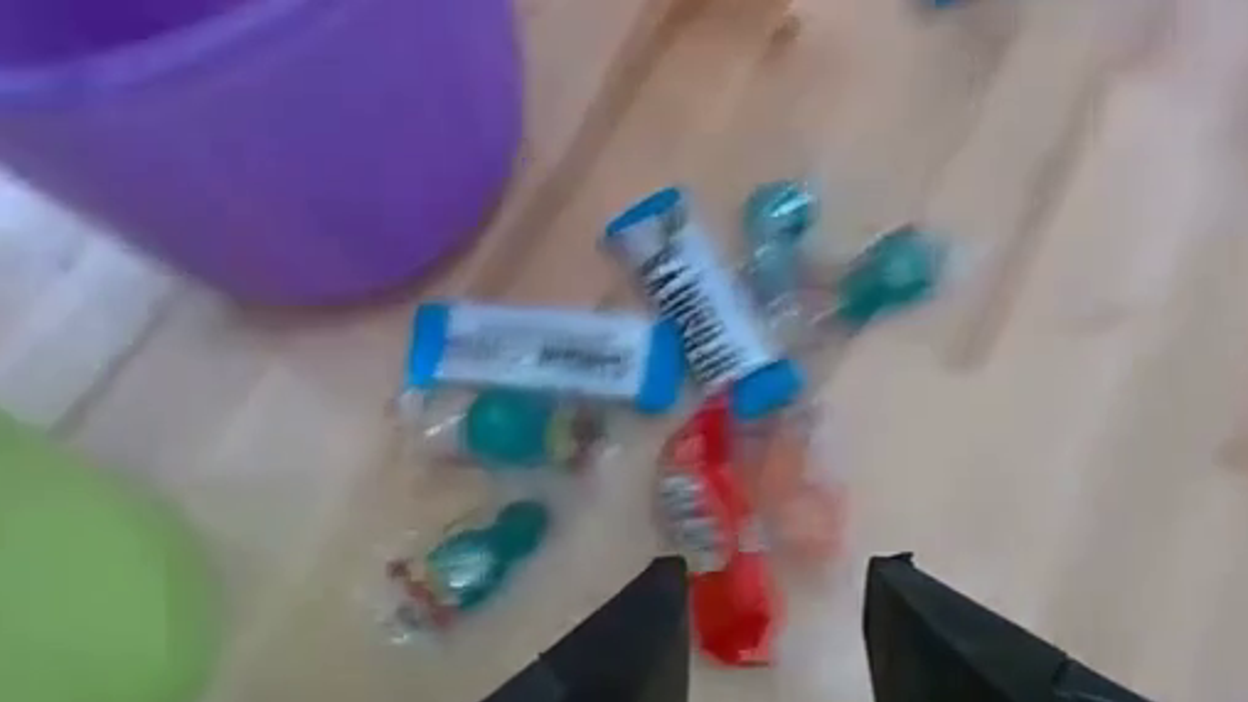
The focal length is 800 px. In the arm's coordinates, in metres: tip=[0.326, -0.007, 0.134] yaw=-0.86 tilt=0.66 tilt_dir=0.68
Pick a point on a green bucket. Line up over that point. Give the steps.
Green bucket: at (62, 607)
Going straight down, the gripper lands at: (732, 654)
Error right in the picture ≈ -0.159 m
Error up in the picture ≈ 0.007 m
Picture right, in the arm's axes = (cos(yaw), sin(yaw)) = (cos(-0.86), sin(-0.86)) = (0.652, -0.758)
Picture up, in the arm's axes = (-sin(yaw), cos(yaw)) = (0.758, 0.652)
Move = error right × picture right + error up × picture up = -0.159 × (0.652, -0.758) + 0.007 × (0.758, 0.652) = (-0.098, 0.125) m
Goal = tip + move = (0.326, -0.007) + (-0.098, 0.125) = (0.228, 0.118) m
Distance to move = √((-0.098)² + 0.125²) = 0.159 m
Lined up to begin with (within 0.02 m)? 0.159 ≥ 0.02, so no
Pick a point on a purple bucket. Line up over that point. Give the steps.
Purple bucket: at (274, 134)
Going straight down, the gripper lands at: (732, 654)
Error right in the picture ≈ -0.110 m
Error up in the picture ≈ 0.112 m
Picture right, in the arm's axes = (cos(yaw), sin(yaw)) = (cos(-0.86), sin(-0.86)) = (0.652, -0.758)
Picture up, in the arm's axes = (-sin(yaw), cos(yaw)) = (0.758, 0.652)
Move = error right × picture right + error up × picture up = -0.110 × (0.652, -0.758) + 0.112 × (0.758, 0.652) = (0.013, 0.156) m
Goal = tip + move = (0.326, -0.007) + (0.013, 0.156) = (0.339, 0.149) m
Distance to move = √(0.013² + 0.156²) = 0.157 m
Lined up to begin with (within 0.02 m)? 0.157 ≥ 0.02, so no
